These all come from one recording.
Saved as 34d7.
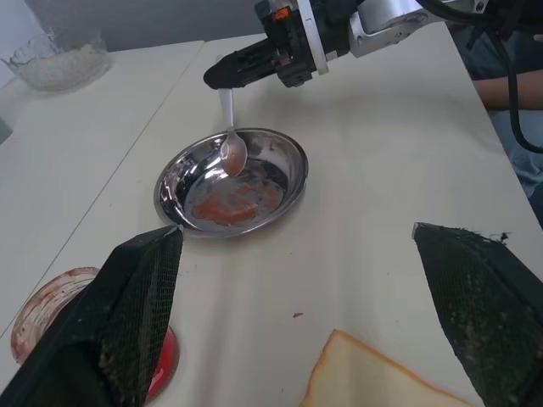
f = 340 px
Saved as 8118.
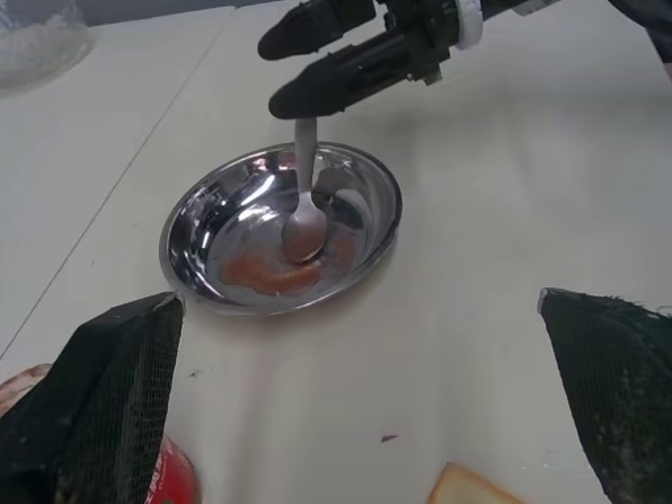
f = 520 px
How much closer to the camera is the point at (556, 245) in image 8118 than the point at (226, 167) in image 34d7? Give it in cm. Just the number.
6.1
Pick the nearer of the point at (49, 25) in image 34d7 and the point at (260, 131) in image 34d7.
point at (260, 131) in image 34d7
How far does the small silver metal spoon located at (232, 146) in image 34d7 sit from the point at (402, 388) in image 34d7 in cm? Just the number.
25.1
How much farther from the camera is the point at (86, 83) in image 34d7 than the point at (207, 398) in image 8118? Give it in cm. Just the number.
33.9
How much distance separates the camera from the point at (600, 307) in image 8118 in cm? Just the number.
8.4
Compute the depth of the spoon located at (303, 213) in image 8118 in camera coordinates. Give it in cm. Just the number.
31.5
